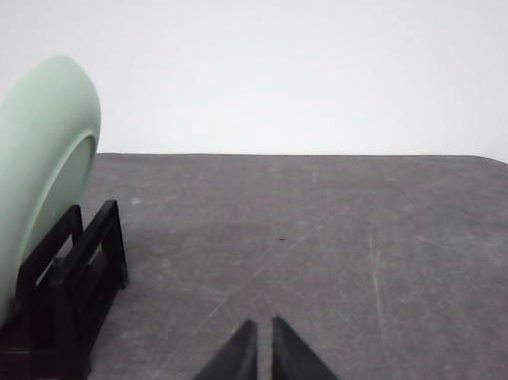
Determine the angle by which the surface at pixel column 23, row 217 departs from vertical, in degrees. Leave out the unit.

15

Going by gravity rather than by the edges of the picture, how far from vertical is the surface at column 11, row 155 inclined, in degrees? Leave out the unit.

15

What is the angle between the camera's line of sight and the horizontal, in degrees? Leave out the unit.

22

